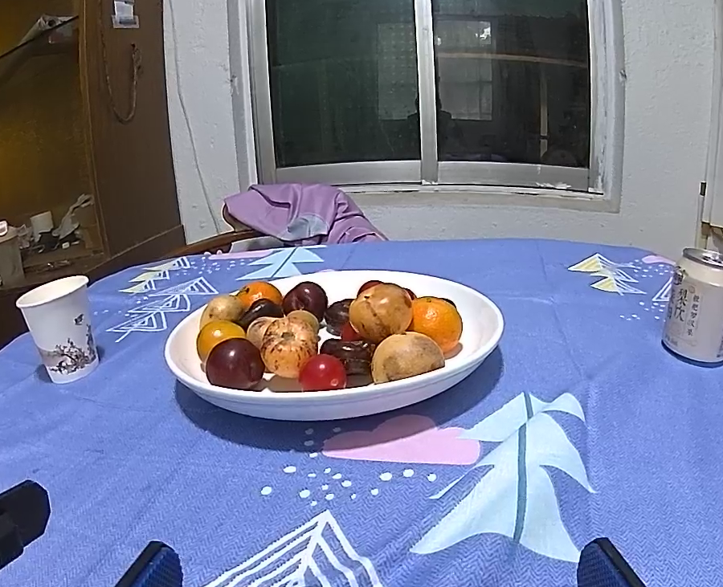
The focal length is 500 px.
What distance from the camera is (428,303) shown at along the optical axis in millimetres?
360

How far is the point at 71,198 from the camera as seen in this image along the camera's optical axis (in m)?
1.52

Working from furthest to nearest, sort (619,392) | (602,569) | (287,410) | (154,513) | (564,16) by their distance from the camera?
(564,16) > (619,392) > (287,410) > (154,513) > (602,569)

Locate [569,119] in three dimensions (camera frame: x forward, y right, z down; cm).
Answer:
(144.4, 65.1, -59.7)

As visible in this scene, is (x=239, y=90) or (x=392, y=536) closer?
(x=392, y=536)

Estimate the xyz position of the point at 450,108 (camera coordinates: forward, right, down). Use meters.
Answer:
(1.498, 0.272, -0.607)

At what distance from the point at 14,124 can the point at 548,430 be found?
1980 millimetres

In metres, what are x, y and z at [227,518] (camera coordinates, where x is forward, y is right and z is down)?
(0.227, -0.070, 0.112)

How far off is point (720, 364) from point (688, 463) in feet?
0.56

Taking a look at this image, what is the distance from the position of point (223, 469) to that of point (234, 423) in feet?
0.16

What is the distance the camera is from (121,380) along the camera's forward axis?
0.39 meters

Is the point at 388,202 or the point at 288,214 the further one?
the point at 388,202

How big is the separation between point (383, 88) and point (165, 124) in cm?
70.2

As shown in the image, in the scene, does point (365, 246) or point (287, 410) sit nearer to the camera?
point (287, 410)

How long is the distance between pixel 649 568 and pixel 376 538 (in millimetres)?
131

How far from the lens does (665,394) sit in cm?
31.2

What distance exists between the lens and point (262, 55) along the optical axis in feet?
5.02

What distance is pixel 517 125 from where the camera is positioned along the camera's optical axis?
4.869ft

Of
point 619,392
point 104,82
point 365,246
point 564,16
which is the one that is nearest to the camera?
point 619,392

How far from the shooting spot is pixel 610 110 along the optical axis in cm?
134.8

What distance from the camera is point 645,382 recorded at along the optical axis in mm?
329

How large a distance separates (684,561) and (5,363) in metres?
0.61

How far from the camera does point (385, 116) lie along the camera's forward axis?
1556mm
